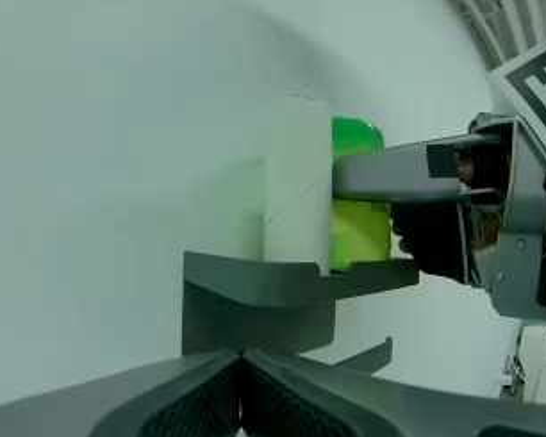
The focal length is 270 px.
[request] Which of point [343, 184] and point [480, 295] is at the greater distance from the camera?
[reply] point [480, 295]
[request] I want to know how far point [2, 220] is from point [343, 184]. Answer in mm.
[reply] 208 mm
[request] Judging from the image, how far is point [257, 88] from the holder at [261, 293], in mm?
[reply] 189 mm
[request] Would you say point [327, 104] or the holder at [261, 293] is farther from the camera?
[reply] point [327, 104]
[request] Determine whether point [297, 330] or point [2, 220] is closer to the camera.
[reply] point [2, 220]
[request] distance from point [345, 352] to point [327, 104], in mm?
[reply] 267 mm
